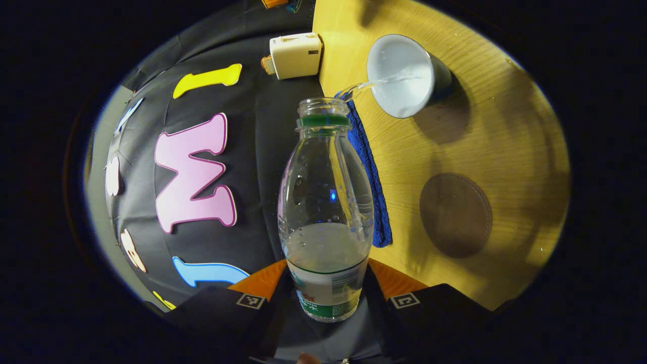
### If you measured from the camera, how much farther would the surface at (376, 201) be than the surface at (418, 243) in meters? Format: JSON
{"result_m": 0.094}

### Depth of the surface at (294, 195) from the viewer in meters? Format: JSON
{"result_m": 0.085}

### I'd like the distance from the camera to the surface at (316, 152). (in meters) Format: JSON
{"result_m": 0.084}

### If I'm looking through this camera, how far away is the surface at (460, 160) in meters? Format: JSON
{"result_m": 0.099}

### From where the camera stands, is the surface at (223, 232) or the surface at (266, 296) closer? Format: JSON
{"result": "surface at (266, 296)"}

